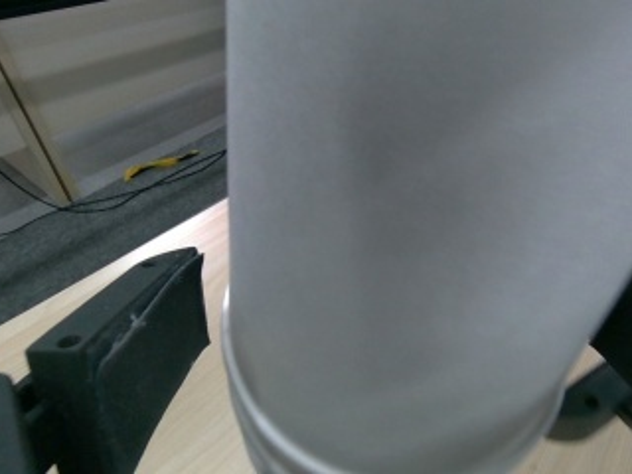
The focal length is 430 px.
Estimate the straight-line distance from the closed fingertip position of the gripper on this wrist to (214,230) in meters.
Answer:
0.45

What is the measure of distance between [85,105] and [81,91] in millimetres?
45

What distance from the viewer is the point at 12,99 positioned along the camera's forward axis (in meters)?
1.24

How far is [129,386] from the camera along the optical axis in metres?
0.07

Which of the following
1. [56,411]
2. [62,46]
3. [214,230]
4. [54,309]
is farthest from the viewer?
[62,46]

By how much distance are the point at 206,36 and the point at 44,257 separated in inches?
37.03

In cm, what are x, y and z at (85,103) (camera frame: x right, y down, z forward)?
(-71.8, -42.0, 141.3)

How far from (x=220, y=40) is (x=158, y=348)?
181.7cm

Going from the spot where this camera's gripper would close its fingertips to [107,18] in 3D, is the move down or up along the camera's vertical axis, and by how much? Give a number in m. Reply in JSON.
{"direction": "up", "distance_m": 0.658}

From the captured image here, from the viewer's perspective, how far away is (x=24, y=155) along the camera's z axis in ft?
4.45

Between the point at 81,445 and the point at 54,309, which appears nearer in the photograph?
the point at 81,445

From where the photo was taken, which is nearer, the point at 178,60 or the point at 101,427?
the point at 101,427

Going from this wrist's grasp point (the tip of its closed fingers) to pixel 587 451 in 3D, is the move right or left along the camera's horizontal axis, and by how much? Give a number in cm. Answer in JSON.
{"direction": "right", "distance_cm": 21.8}

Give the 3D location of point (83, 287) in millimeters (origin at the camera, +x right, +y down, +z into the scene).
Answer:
(-241, 53, 471)

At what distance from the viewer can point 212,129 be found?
1902 mm

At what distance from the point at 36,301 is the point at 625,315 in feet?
4.70

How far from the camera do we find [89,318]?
7.1 cm

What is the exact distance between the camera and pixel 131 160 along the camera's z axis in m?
1.70

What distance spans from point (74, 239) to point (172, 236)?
105.4cm

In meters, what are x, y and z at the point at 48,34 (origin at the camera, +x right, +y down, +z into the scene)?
(-0.725, -0.553, 1.235)

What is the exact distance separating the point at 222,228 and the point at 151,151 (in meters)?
1.36

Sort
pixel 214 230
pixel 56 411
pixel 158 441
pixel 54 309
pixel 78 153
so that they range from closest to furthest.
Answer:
pixel 56 411 → pixel 158 441 → pixel 54 309 → pixel 214 230 → pixel 78 153

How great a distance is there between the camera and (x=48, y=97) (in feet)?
4.33

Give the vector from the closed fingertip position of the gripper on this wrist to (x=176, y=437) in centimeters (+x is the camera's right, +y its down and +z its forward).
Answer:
(-13.5, 15.9, 25.4)

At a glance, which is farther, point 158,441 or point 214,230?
point 214,230

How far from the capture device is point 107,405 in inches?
2.61

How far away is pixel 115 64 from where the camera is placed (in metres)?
1.42
